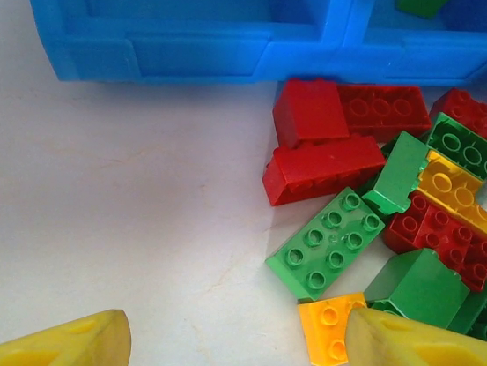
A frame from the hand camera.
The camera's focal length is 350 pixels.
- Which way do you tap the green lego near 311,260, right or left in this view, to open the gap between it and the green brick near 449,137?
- Left
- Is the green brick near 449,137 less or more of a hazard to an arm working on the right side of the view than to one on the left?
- More
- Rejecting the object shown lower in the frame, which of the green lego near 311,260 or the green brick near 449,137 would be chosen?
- The green brick
